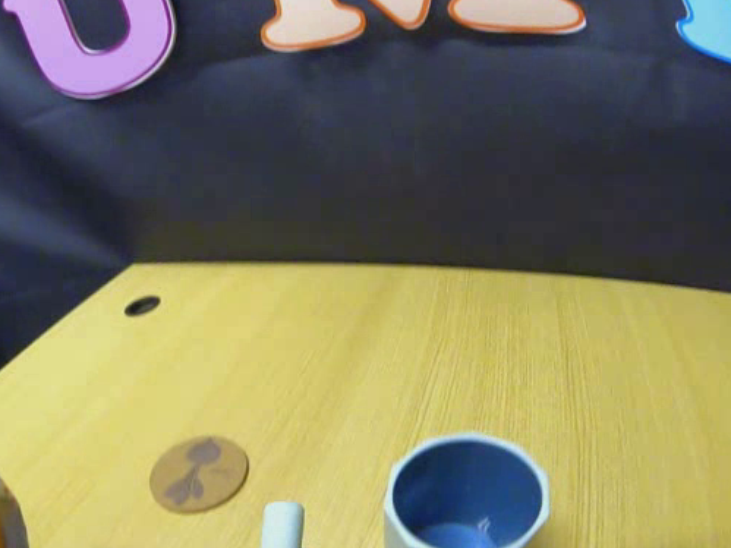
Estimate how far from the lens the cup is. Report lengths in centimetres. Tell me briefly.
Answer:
The z-distance from the camera to the cup is 25.1cm.
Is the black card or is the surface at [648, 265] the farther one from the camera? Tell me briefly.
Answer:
I can't answer that: there isn't a black card in the photo.
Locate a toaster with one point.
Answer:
There isn't a toaster in this view.
